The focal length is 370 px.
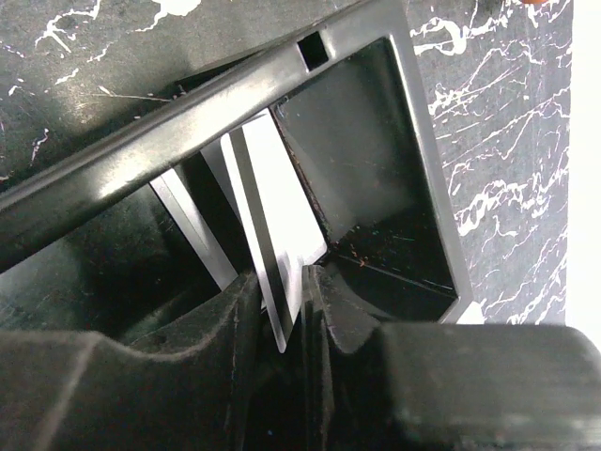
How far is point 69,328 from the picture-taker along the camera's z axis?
0.135 meters

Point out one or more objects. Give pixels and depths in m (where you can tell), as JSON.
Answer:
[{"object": "pale card", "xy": [272, 216]}, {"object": "tray", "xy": [235, 122], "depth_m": 0.077}]

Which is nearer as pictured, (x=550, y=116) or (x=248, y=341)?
(x=248, y=341)

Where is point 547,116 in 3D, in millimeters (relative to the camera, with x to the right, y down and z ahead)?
(223, -102, 331)

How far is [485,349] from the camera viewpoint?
0.109 feet

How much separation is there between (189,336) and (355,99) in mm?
88

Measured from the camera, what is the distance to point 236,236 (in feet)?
0.541

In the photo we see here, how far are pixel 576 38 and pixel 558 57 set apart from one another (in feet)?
0.115

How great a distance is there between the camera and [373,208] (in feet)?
0.492

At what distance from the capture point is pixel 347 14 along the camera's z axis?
0.282 feet

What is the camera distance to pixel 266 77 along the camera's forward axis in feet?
0.256

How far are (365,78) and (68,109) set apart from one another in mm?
99

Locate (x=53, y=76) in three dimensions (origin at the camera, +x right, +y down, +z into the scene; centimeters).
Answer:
(-8.1, -5.0, 11.9)

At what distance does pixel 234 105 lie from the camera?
0.075 m

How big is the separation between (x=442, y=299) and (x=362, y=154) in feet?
0.212

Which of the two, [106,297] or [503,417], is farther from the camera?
[106,297]

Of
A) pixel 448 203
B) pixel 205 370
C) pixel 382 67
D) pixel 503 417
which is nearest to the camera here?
pixel 503 417

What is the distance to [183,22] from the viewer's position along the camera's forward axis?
13.9 centimetres
